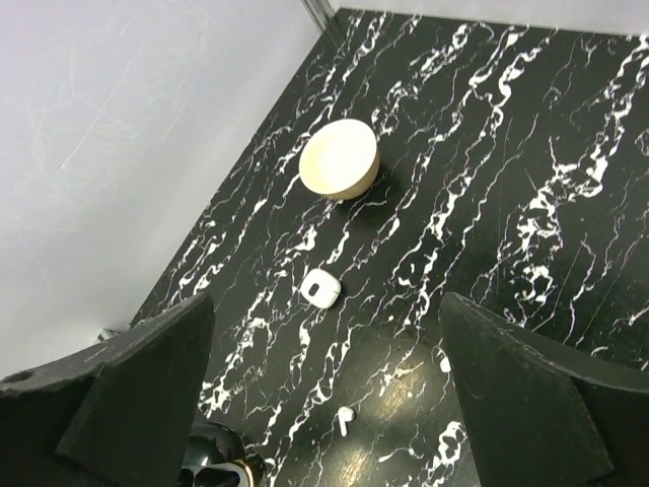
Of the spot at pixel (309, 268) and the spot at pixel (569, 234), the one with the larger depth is the spot at pixel (309, 268).
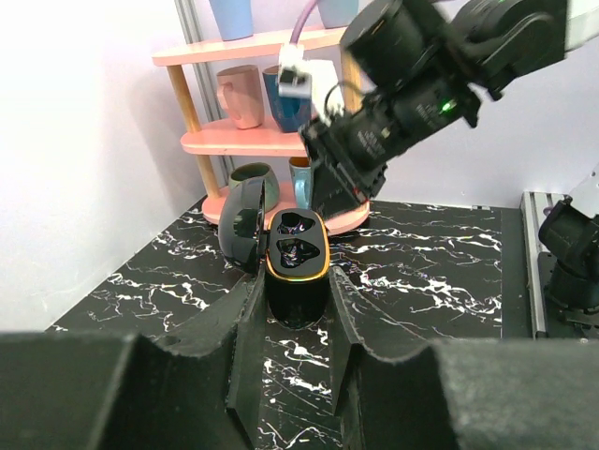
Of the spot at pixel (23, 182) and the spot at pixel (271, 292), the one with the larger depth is the spot at pixel (23, 182).
